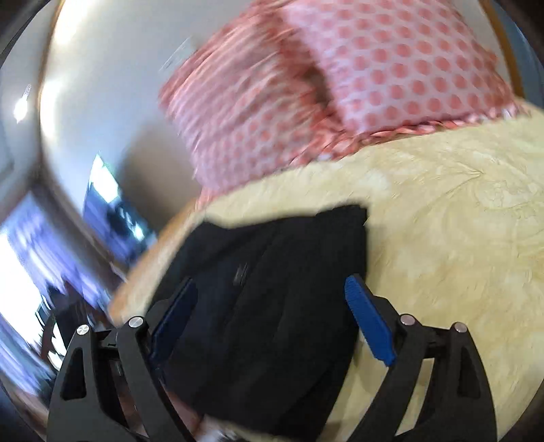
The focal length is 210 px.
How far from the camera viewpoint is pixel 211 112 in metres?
0.485

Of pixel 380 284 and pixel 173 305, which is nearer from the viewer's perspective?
pixel 173 305

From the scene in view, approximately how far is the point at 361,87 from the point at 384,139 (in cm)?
10.5

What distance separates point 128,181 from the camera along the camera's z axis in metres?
1.020

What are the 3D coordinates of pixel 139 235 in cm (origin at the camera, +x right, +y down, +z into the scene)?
(-75.5, 8.0, 103.3)

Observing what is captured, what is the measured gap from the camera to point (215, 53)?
40.6cm

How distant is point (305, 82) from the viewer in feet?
1.360

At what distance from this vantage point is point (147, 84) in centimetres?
57.5

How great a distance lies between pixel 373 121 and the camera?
32.4 cm

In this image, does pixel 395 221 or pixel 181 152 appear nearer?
pixel 395 221

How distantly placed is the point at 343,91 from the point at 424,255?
345 millimetres

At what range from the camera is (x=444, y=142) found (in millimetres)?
226

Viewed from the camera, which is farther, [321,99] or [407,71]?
[321,99]

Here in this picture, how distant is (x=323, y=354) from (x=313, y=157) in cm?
36.2

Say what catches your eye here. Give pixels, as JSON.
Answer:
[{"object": "pants", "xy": [272, 299]}]

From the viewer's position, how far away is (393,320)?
0.068 metres

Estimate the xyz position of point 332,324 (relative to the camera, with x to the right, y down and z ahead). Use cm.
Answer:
(4.7, 8.0, 14.3)

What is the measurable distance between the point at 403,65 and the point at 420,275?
0.327m
